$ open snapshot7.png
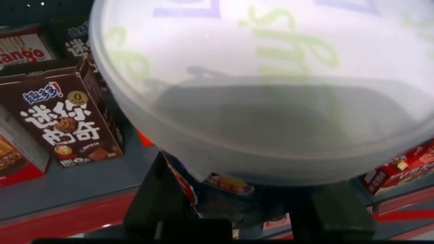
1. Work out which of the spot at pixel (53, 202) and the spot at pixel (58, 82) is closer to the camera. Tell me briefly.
The spot at pixel (58, 82).
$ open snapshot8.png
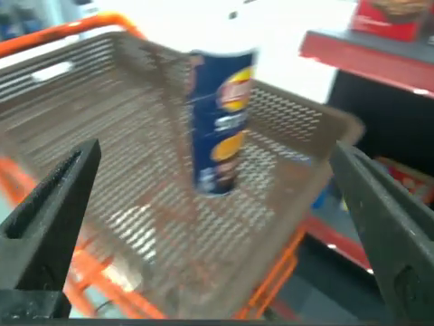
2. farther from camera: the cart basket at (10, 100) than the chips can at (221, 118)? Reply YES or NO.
YES.
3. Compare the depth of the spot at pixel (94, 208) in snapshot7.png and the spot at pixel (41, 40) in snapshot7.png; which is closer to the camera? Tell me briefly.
Closer: the spot at pixel (94, 208) in snapshot7.png
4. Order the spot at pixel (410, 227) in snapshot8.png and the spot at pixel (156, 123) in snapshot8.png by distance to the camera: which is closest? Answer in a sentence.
The spot at pixel (410, 227) in snapshot8.png is the nearer one.
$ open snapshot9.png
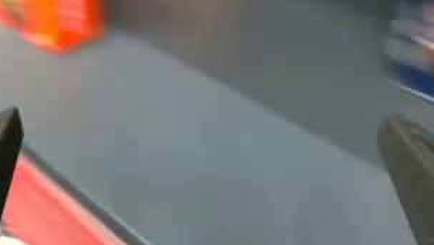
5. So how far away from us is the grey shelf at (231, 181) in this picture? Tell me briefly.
27.2cm, roughly.
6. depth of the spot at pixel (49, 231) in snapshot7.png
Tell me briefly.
Somewhere near 29.3cm.
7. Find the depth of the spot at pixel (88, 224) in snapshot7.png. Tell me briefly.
Approximately 30.0cm.
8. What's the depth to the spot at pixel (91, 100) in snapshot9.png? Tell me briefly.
About 31.0cm from the camera.
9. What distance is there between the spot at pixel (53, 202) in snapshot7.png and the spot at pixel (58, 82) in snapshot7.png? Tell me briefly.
Straight line: 16.8cm.
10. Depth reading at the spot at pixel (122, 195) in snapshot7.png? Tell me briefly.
30.1cm.
